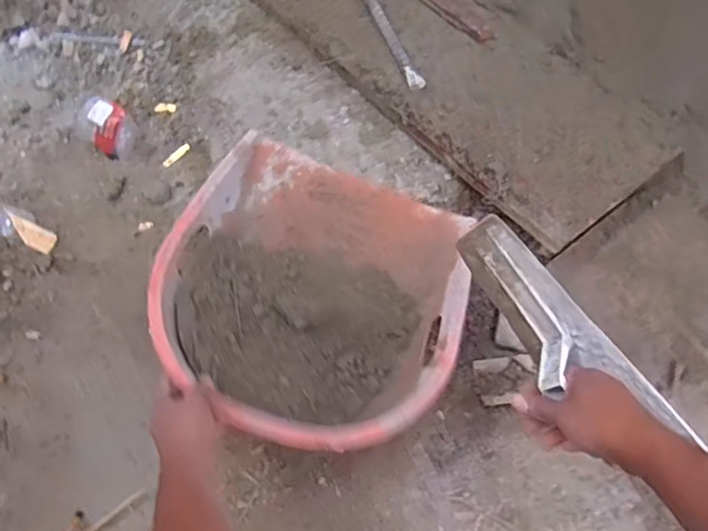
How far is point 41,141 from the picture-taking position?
100.8 cm

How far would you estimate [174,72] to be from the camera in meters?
1.079

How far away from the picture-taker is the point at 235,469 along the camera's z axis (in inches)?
29.15

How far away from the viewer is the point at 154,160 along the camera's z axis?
101.4cm

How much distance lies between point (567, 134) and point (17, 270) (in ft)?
2.964

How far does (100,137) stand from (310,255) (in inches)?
17.91

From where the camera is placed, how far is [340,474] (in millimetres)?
752

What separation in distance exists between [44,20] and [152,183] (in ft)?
1.777

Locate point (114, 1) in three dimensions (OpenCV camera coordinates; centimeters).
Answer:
(-52.3, -57.1, 118.6)

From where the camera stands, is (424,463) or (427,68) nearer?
(424,463)

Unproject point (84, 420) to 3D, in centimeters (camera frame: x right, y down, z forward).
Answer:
(-38.3, 22.0, 75.2)

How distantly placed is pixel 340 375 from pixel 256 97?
51.4cm

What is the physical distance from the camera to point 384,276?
86.9 centimetres

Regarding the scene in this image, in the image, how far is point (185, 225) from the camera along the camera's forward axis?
75.6 centimetres

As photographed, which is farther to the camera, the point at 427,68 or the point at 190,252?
the point at 427,68

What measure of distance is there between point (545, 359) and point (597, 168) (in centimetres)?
41.1

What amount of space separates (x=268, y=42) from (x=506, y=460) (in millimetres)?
804

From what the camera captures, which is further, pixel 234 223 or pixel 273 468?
pixel 234 223

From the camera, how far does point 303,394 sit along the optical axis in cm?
75.2

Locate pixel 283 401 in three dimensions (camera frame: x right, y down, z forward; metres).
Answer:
(-0.097, 0.181, 0.733)

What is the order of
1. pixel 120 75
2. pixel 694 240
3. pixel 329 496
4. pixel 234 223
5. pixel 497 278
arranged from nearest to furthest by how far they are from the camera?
1. pixel 497 278
2. pixel 329 496
3. pixel 234 223
4. pixel 694 240
5. pixel 120 75

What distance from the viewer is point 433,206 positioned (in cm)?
89.3

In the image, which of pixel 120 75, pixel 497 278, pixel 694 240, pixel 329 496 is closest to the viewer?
pixel 497 278
